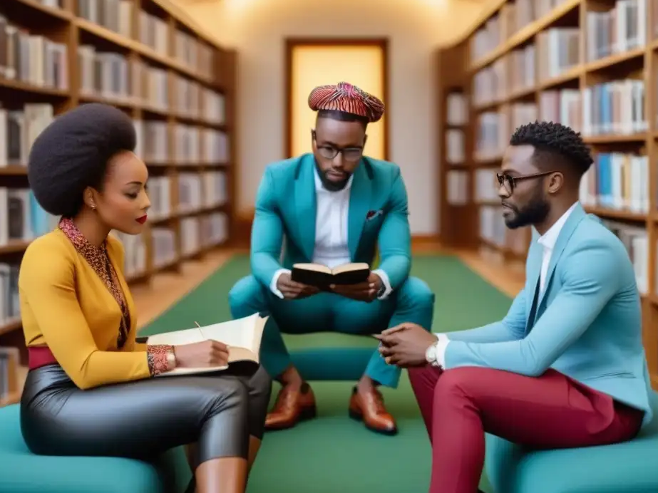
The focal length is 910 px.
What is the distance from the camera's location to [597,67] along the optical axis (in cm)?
469

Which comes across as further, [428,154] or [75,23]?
[428,154]

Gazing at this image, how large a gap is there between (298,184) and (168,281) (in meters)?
4.31

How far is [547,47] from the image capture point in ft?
19.6

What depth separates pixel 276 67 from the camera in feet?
33.9

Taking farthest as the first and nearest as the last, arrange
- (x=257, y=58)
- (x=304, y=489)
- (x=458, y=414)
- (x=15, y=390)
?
(x=257, y=58) → (x=15, y=390) → (x=304, y=489) → (x=458, y=414)

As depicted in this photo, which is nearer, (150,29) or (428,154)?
(150,29)

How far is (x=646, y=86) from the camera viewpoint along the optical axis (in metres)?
3.80

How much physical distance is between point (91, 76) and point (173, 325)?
151 centimetres

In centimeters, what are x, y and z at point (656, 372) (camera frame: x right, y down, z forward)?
(135, 52, 376)

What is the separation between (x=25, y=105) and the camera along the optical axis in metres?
4.31

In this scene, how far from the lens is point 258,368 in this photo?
2.01m

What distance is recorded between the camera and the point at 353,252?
10.5ft

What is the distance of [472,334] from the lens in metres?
2.23

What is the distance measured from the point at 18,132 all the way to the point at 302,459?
207 cm

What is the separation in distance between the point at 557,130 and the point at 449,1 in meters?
8.72

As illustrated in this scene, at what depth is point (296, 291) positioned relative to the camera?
9.46ft

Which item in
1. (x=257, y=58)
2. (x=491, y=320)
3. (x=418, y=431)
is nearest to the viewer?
(x=418, y=431)

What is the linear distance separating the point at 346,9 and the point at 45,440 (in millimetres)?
9032

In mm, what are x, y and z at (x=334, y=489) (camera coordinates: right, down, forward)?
(16, 673, 2525)

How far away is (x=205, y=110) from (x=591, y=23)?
4933 millimetres

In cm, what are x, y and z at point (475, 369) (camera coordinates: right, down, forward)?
(30, 25, 187)

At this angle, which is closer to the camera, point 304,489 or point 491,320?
point 304,489
